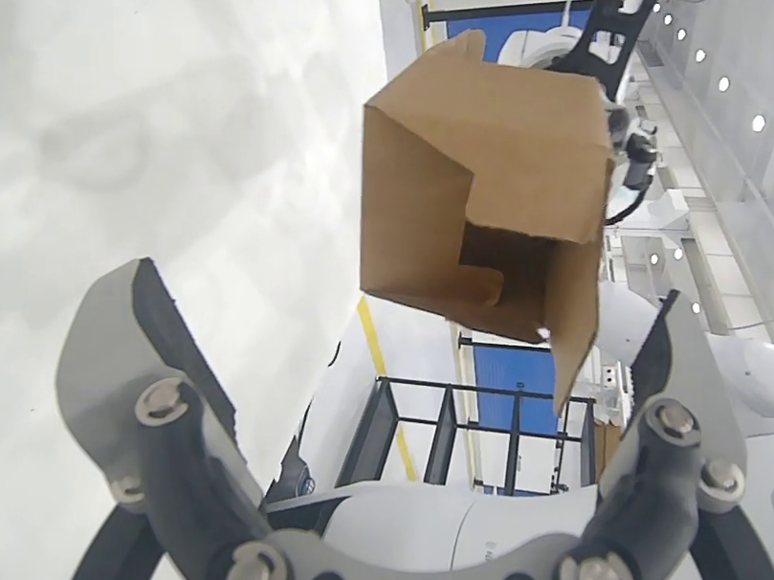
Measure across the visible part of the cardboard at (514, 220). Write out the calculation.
Physical size ≈ 8.6 cm
Edge pixels: (361, 205), (601, 229)
Size in the image = √((601 − 361)² + (229 − 205)²) = 241 px
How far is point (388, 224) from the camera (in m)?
0.176
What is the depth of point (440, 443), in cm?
212.5
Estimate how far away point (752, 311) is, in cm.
494.2
